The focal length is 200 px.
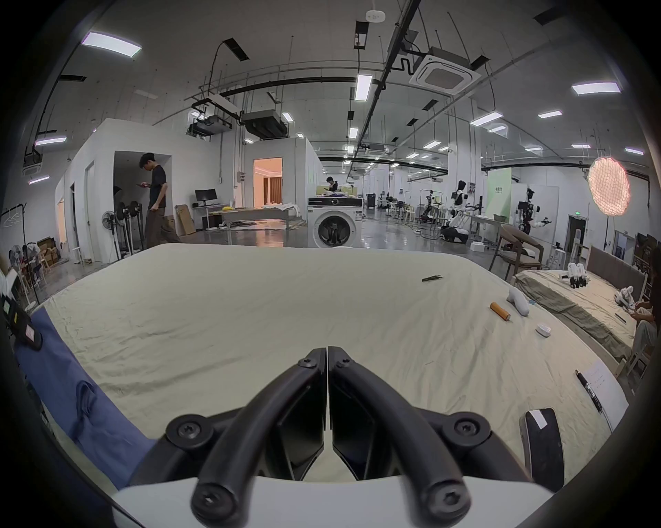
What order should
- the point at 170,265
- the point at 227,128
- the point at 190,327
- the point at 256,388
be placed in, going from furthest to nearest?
the point at 227,128
the point at 170,265
the point at 190,327
the point at 256,388

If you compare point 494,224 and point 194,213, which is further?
point 194,213

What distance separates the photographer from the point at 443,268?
29.39 inches

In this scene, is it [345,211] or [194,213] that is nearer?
[345,211]

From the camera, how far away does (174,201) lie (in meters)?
4.182

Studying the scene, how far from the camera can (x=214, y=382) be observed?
23.4 centimetres

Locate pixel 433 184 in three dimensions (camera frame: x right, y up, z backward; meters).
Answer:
(4.182, 3.255, -6.865)

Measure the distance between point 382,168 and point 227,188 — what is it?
5.856 meters

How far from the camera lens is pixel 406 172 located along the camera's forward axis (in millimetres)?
6957

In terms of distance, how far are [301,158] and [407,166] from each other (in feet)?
13.679

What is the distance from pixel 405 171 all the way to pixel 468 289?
7.865 metres

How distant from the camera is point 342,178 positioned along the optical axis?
7341 millimetres

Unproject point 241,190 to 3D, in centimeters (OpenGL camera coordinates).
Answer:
(-330.4, 274.2, -641.6)

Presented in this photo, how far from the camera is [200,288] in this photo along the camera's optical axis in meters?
0.518

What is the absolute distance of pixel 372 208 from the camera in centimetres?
715.4

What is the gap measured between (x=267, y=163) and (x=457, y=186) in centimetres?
690.6

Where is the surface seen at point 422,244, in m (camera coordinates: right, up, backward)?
(1.934, 0.421, -3.838)

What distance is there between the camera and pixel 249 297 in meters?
0.496

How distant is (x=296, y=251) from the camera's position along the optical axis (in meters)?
0.927

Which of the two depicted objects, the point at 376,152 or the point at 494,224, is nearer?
the point at 494,224

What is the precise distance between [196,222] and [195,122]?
3.284m

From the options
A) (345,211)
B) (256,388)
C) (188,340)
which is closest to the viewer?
(256,388)

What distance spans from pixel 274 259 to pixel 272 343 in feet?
1.663
